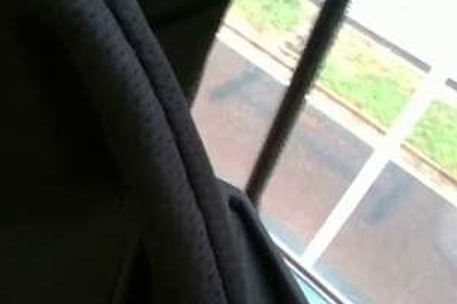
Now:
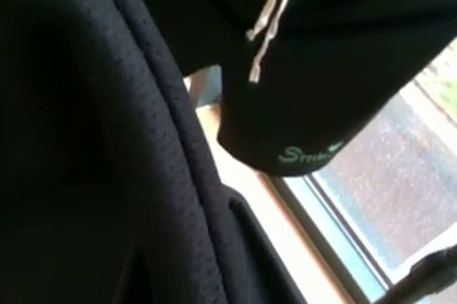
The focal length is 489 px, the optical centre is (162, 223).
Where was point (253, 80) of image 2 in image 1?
hidden
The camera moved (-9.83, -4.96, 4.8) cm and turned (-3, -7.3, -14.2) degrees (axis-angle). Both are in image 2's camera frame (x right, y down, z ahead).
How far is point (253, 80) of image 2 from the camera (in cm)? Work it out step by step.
Same point in image 1: hidden, so can't triangulate
Depth ~ 65.5 cm
